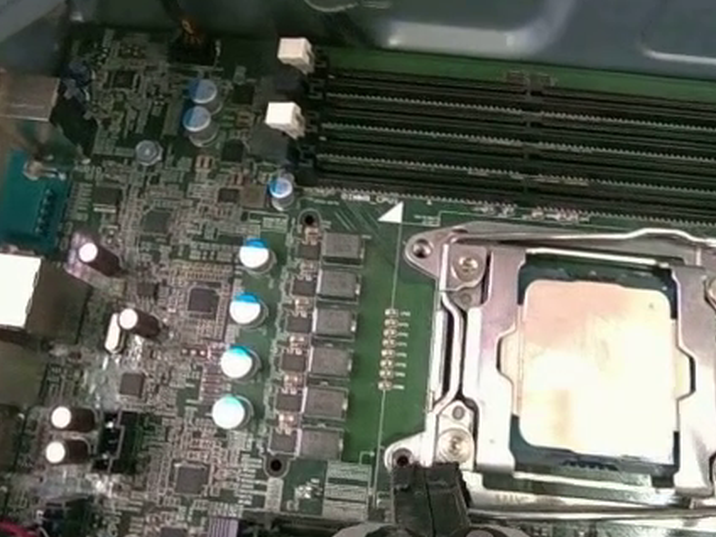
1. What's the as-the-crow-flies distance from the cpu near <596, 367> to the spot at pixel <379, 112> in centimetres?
9.2 centimetres
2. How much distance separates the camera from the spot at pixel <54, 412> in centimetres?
16.8 centimetres
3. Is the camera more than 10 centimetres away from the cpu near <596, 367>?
yes
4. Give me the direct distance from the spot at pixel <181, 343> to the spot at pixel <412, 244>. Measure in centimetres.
6.8 centimetres
